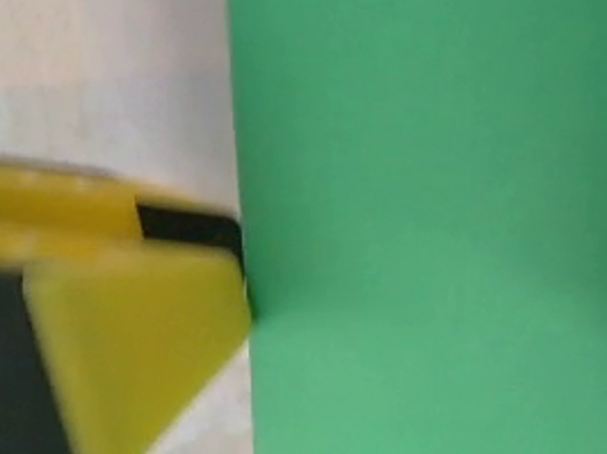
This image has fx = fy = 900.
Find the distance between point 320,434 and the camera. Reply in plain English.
0.156 m.
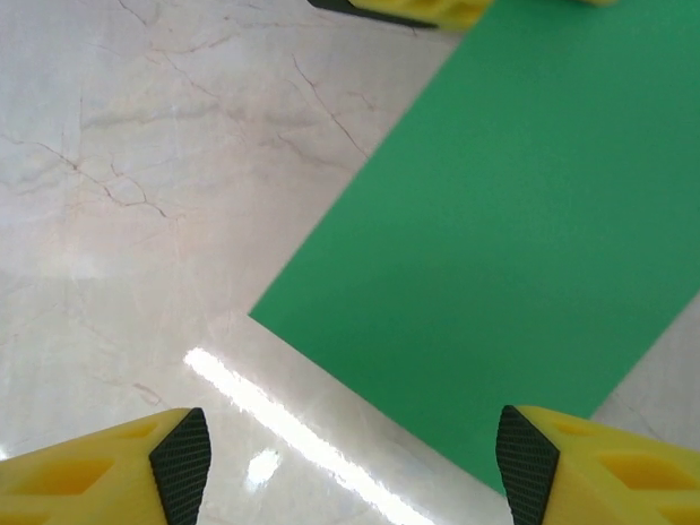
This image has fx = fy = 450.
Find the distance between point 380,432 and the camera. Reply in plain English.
0.144 m.
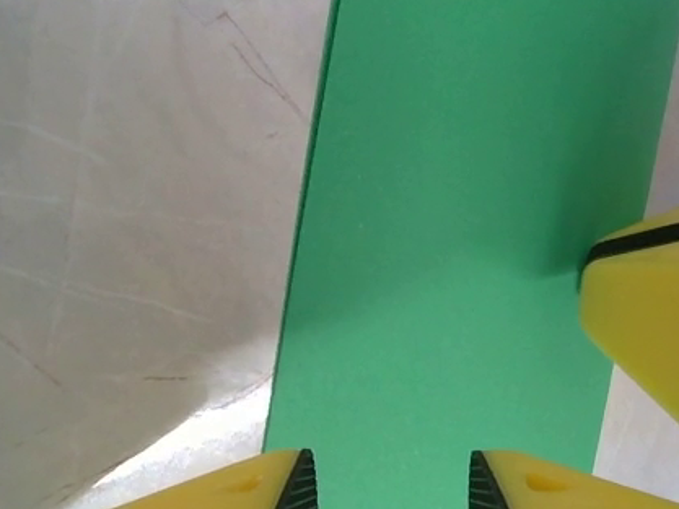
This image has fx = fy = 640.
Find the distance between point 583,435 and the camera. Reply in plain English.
0.165 m.
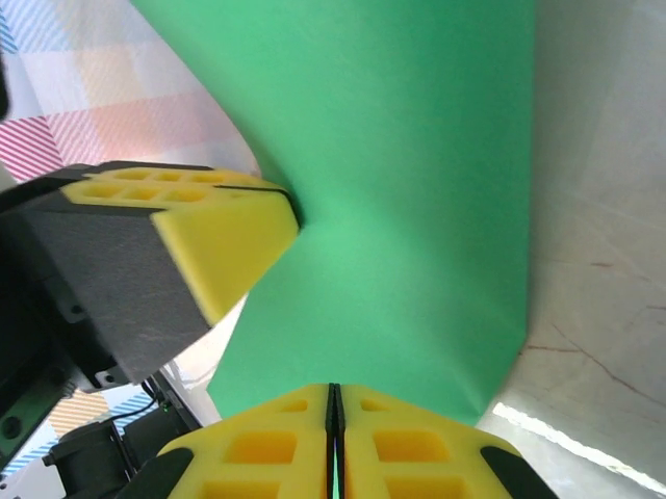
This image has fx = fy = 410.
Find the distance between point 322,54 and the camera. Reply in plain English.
0.095 m.
